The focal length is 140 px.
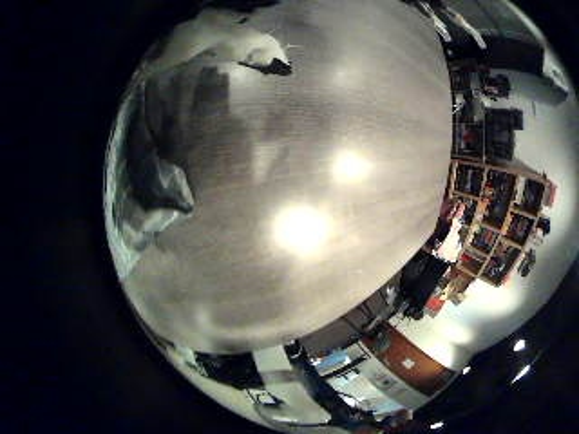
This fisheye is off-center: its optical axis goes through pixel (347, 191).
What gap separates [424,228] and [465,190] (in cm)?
162.8

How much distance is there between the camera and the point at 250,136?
8.2 cm

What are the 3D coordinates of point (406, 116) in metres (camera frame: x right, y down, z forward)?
(0.081, -0.104, 0.165)

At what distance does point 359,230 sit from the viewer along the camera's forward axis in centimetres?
16.7

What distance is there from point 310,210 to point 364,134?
95mm

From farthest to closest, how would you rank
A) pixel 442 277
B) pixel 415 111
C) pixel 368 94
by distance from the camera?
pixel 442 277, pixel 415 111, pixel 368 94

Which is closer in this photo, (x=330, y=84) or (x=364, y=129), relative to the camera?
(x=330, y=84)

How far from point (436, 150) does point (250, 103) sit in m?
0.299

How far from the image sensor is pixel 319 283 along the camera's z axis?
6.06 inches

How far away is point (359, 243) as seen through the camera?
0.173 meters

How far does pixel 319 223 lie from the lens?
5.23 inches

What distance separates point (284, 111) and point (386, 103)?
11.5cm

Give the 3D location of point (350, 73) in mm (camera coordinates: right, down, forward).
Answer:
(3, -118, 108)

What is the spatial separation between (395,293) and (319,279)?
9.631ft

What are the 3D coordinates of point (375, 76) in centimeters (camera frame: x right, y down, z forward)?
(3.2, -13.0, 12.4)

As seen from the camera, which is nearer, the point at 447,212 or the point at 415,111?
the point at 415,111

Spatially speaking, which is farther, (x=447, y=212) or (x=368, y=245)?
(x=447, y=212)

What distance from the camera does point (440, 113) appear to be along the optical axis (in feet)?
0.723

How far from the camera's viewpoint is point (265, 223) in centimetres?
10.3

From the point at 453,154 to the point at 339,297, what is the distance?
6.016ft

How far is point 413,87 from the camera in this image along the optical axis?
161mm

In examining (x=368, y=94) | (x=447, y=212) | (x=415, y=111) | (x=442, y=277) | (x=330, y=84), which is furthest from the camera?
(x=442, y=277)

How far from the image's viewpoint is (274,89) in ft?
0.265
